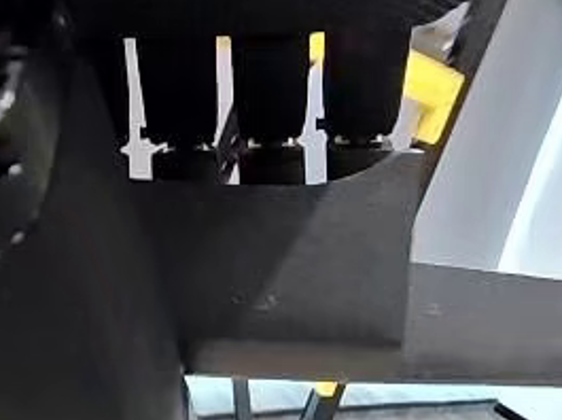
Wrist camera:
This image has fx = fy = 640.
quick q: the spot at (x=90, y=204) under 3 cm from the cam? Yes or no?
no
How far apart are the spot at (x=297, y=270) and the spot at (x=24, y=416) in real space, point to point (cm)? Leave out the unit.
3.8
Taking depth into account, what's the distance between the spot at (x=223, y=43) and the spot at (x=380, y=344) (cm)? Leave out the unit.
5.5
So is the spot at (x=196, y=223) further from the camera than 6.6 cm, would you say? Yes or no?
yes
